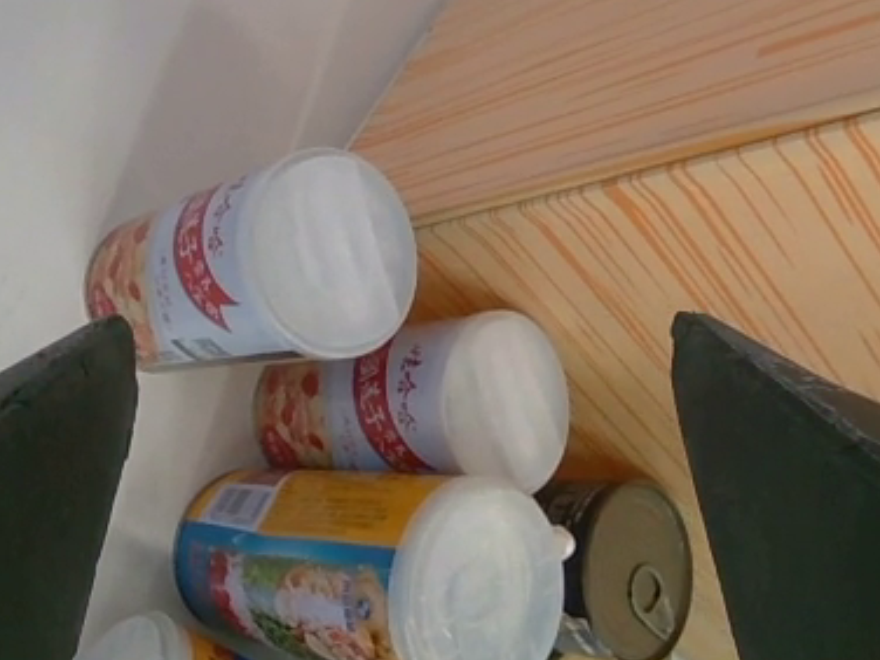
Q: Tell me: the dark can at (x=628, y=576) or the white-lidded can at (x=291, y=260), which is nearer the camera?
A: The white-lidded can.
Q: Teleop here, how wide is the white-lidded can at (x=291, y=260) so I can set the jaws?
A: 5.6 cm.
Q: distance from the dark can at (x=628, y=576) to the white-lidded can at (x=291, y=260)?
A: 20.8 cm.
